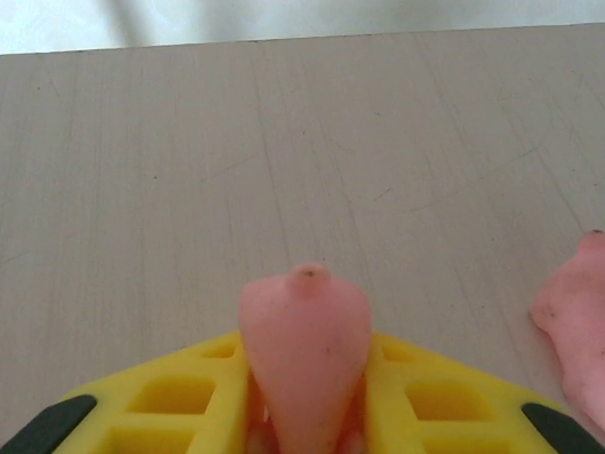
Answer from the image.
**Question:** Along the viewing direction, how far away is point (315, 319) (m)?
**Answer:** 0.07m

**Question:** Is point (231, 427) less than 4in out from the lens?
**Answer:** Yes

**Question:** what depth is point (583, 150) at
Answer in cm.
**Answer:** 15cm

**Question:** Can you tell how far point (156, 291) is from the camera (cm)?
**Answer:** 11cm

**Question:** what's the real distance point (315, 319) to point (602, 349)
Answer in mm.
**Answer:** 66mm

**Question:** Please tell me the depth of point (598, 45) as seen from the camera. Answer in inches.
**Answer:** 7in

